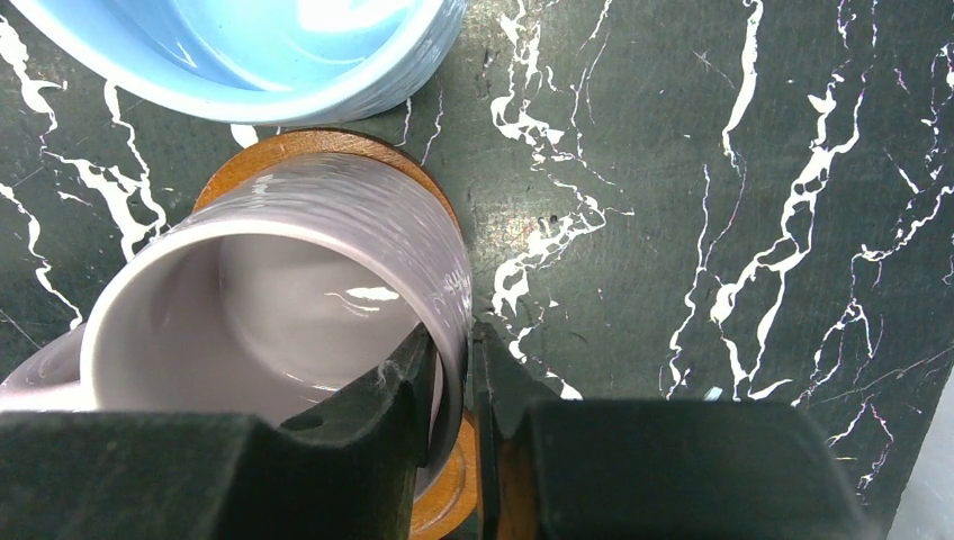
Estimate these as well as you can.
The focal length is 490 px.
Input: If this image is rotated 90 degrees clockwise, would the light blue cup at x=289, y=62 end up above or below the gripper?
1: above 2: below
Output: 1: above
Input: Which way, left or right, should you tell someone standing behind the camera and facing the same way to turn so the light blue cup at x=289, y=62 is straight ahead?
1: right 2: left
Output: 2: left
